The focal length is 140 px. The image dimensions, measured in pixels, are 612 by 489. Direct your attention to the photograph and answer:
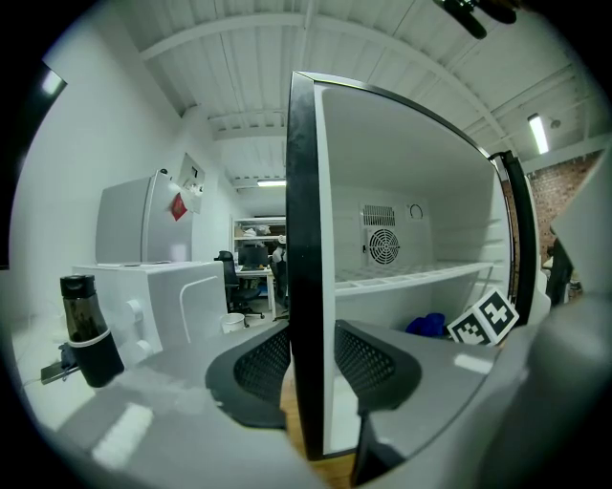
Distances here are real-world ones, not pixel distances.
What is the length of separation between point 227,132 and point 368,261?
103.84 inches

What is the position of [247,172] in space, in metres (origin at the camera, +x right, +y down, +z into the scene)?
(-1.461, -1.741, 2.921)

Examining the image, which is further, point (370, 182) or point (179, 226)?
point (179, 226)

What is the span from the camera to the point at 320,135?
0.313 feet

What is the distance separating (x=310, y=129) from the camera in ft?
0.311

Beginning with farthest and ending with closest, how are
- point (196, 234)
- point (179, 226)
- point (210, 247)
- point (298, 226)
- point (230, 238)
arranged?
1. point (230, 238)
2. point (210, 247)
3. point (196, 234)
4. point (179, 226)
5. point (298, 226)

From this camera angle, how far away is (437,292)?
310 mm

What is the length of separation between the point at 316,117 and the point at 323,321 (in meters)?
0.158

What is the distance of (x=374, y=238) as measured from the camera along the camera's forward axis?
0.306m

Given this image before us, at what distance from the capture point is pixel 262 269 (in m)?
2.856

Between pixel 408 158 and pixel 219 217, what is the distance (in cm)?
293.9

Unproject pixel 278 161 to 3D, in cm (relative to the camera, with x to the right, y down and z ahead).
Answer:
(-66.3, -177.1, 265.6)

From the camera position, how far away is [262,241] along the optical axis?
11.229 ft

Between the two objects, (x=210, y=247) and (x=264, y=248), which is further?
(x=264, y=248)

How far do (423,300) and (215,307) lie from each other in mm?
579

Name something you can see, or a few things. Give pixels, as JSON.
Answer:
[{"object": "black bottle", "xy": [87, 329]}]

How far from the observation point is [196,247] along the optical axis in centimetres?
154.2

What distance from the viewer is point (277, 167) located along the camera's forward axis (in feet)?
9.382
